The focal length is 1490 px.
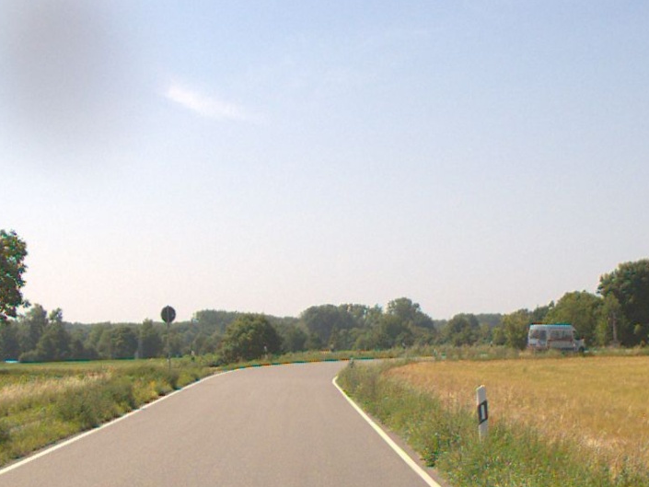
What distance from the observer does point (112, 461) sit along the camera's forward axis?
20.1 metres

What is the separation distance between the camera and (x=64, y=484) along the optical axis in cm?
1713

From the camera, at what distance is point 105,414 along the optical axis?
31.2 m

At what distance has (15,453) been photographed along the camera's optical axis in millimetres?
21110

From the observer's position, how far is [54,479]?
17.7m

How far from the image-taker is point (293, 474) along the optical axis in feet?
60.5

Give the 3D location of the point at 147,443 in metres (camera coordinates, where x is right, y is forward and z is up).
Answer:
(-2.88, 24.09, -3.11)

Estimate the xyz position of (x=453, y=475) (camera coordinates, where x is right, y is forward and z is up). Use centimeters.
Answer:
(151, 1724, -259)

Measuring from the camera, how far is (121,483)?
17145mm

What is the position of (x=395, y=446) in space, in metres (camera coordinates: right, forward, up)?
(1.13, 23.62, -3.09)

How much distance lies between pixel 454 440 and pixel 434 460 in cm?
66

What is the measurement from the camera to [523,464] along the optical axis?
14785mm

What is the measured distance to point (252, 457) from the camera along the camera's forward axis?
21.1 m
